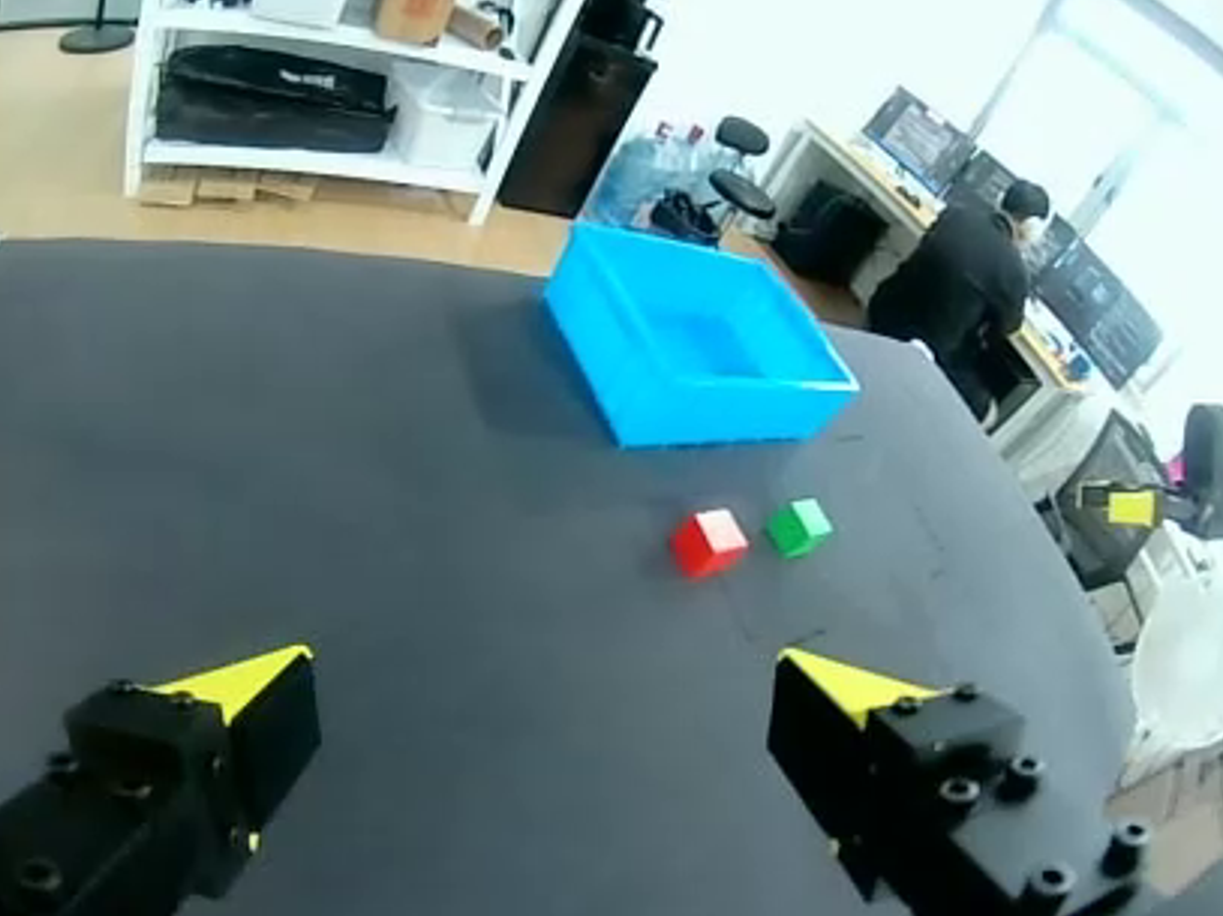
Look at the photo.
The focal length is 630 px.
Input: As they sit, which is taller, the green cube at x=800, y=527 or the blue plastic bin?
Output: The blue plastic bin is taller.
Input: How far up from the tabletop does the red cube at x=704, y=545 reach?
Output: I'd say 2.4 centimeters.
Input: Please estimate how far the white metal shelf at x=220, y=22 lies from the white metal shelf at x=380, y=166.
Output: About 67.2 centimeters, straight-line.
